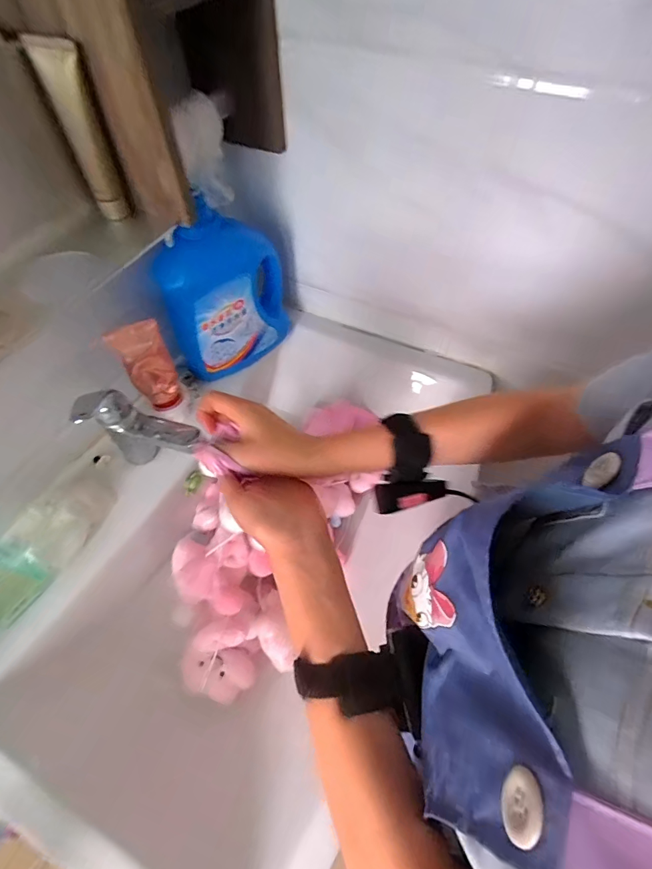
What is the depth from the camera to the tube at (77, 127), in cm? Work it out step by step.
Edge pixels: (44, 35), (131, 217)
Actual span across the view ≈ 18.8 cm
Apparent span = sqrt((131 - 44)^2 + (217 - 35)^2) = 202 px
Focal length ≈ 410 px
Distance = focal length * actual span / apparent span = 410 * 18.8 / 202 = 38.2 cm
